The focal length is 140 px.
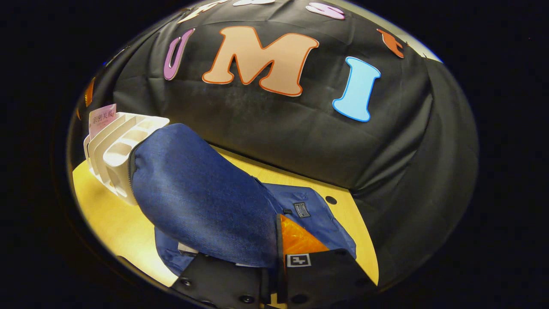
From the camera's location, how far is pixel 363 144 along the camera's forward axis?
471 millimetres

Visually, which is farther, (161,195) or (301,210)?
(301,210)

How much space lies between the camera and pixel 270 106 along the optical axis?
0.445 m

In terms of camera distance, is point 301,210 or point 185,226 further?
point 301,210

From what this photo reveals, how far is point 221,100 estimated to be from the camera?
0.442 metres

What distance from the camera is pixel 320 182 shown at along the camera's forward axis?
0.609m

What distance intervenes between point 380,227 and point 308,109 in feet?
2.798

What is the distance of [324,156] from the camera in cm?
52.3

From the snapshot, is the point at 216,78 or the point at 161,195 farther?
the point at 216,78

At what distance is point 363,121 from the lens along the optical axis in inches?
16.74

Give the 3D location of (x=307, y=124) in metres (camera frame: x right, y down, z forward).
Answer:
(0.114, -0.139, 0.464)

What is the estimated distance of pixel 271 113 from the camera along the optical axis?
458 millimetres

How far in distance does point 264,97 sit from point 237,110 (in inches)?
4.47

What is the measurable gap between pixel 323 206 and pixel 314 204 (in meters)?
0.023

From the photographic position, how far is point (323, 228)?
0.726ft

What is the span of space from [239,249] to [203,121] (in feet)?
1.853

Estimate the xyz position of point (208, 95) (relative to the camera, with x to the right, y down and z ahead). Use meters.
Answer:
(-0.257, -0.274, 0.433)
